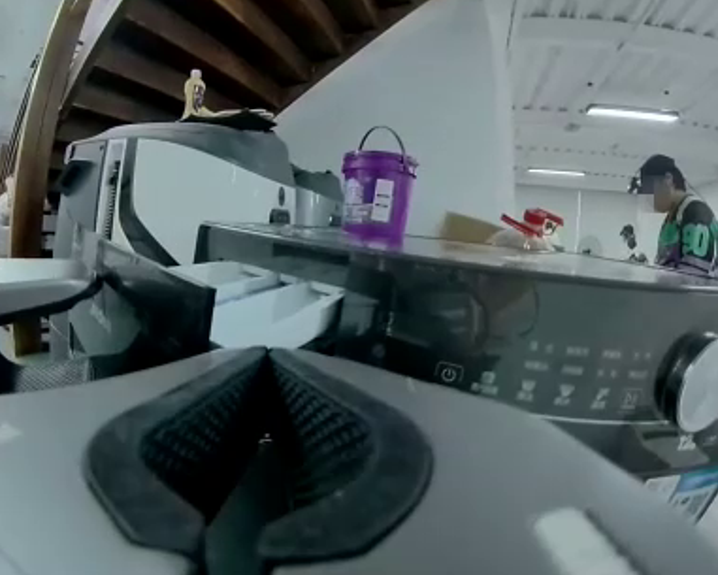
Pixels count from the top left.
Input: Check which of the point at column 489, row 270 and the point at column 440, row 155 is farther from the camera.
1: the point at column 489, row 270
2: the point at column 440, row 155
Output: 2
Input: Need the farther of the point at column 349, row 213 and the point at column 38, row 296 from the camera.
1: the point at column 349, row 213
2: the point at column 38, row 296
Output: 1
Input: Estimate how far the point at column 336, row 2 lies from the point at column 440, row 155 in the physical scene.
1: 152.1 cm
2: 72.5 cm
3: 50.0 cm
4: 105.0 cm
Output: 4
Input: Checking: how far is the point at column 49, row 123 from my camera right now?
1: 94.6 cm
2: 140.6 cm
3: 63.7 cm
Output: 3
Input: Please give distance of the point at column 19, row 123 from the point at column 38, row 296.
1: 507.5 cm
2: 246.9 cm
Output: 2
